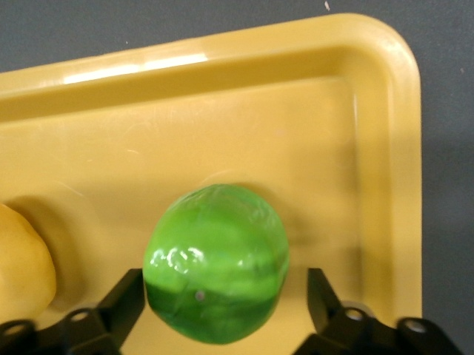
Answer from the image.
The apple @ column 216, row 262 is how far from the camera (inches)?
4.8 in
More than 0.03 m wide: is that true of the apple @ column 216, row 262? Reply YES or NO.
YES
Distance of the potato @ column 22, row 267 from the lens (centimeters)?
17.6 cm
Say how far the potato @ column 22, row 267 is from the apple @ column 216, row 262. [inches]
5.4 in
